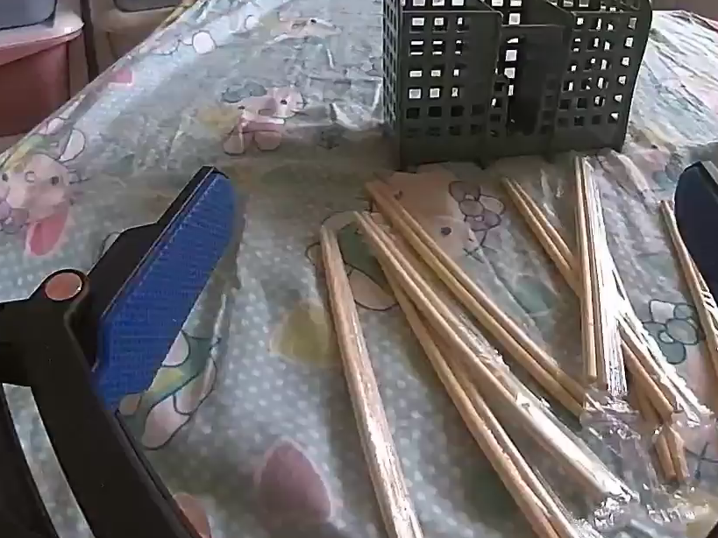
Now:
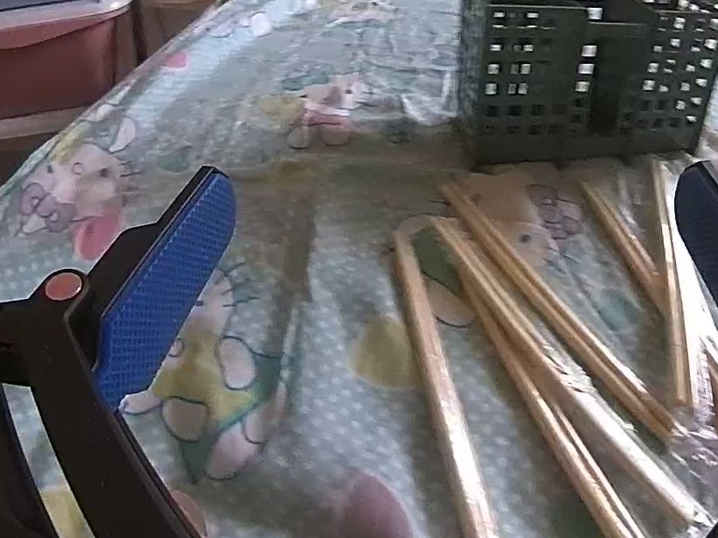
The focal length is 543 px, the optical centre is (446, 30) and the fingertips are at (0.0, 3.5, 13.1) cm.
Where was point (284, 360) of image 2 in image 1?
[213, 341]
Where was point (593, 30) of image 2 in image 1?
[511, 33]
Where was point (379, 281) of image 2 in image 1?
[303, 271]
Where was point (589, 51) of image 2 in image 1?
[511, 55]
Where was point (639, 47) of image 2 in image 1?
[557, 49]
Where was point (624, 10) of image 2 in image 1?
[542, 14]
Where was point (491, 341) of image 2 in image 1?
[408, 324]
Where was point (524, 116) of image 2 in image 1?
[445, 117]
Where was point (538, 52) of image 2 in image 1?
[457, 56]
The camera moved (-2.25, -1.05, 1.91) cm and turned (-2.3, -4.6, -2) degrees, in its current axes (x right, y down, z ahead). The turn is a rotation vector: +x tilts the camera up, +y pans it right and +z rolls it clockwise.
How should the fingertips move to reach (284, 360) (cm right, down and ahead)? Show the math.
Match in image 1: (213, 341)
Lens distortion: noticeable, but triangulation still works here
Without the rotation = (213, 341) rotated by (2.3, 4.6, 2) degrees = (258, 297)
Disparity in y = 297 − 360 = -63 px
Pixels from centre = 297 − 30 = 267 px
Depth = (focal length × move down − pixels from centre × move ahead) ÷ disparity = (543 × (-1.05) − 267 × 1.91) ÷ (-63) = (-570.15 − 509.97) ÷ (-63) = -1080.12 ÷ (-63) = 17.1 cm
Right of the camera ≈ -6.1 cm
Down from the camera ≈ 12.5 cm
Offset = (right, down, depth) − fingertips = (-6.1, 12.5, 17.1) − (0.0, 3.5, 13.1) = (-6.1, 9.0, 4.0) cm
Between the fingers? no
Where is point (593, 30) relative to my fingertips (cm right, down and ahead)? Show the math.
Match in image 1: (511, 33)
Lens distortion: too large to triangulate
Estimated depth ≈ 30.8 cm
Right of the camera ≈ 8.6 cm
Down from the camera ≈ 0.0 cm
Offset = (right, down, depth) − fingertips = (8.6, 0.0, 30.8) − (0.0, 3.5, 13.1) = (8.6, -3.5, 17.7) cm
Between the fingers? no
